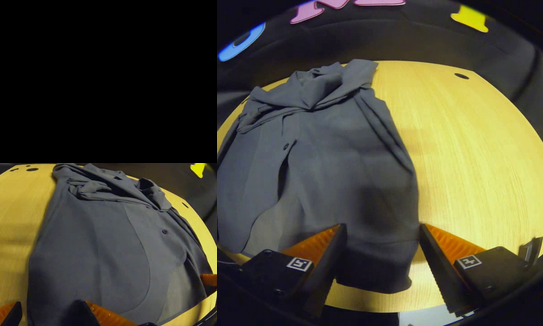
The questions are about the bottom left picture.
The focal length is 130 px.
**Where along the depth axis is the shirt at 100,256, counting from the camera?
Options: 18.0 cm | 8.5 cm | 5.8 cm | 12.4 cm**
18.0 cm

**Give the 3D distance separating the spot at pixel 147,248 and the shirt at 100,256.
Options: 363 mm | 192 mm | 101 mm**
101 mm

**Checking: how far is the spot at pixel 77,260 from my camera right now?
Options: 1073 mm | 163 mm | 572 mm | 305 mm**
163 mm

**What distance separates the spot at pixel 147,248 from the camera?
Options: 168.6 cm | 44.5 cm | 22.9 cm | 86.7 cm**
22.9 cm

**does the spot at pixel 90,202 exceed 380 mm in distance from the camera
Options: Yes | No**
No

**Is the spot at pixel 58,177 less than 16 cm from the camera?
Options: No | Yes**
No

